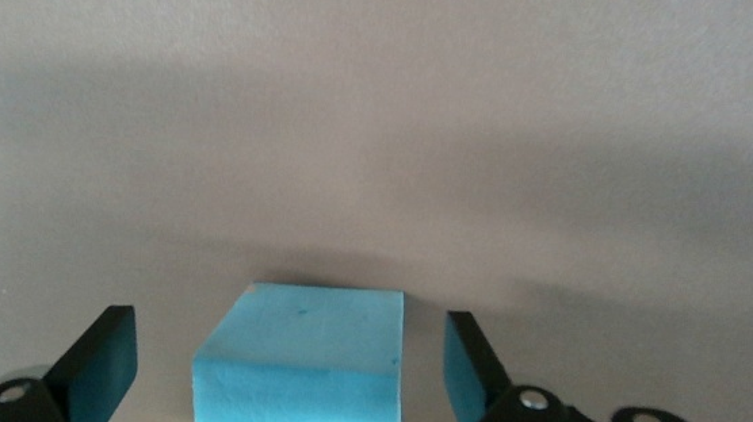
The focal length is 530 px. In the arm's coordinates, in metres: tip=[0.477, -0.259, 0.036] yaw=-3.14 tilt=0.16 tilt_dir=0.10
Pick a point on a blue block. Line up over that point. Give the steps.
Blue block: pixel (297, 375)
Where the gripper would land: (290, 336)
Gap right in the picture: about 0.005 m
Gap up in the picture: about -0.004 m
Picture right, in the arm's axes = (cos(yaw), sin(yaw)) = (cos(-3.14), sin(-3.14)) = (-1.000, -0.002)
Picture up, in the arm's axes = (-sin(yaw), cos(yaw)) = (0.002, -1.000)
Move = gap right * picture right + gap up * picture up = 0.005 * (-1.000, -0.002) + (-0.004) * (0.002, -1.000) = (-0.005, 0.004) m
Goal = tip + move = (0.477, -0.259) + (-0.005, 0.004) = (0.472, -0.255) m
Length of the move = sqrt((-0.005)^2 + 0.004^2) = 0.006 m
Lined up before the move (within 0.02 m)? 0.006 < 0.02, so yes
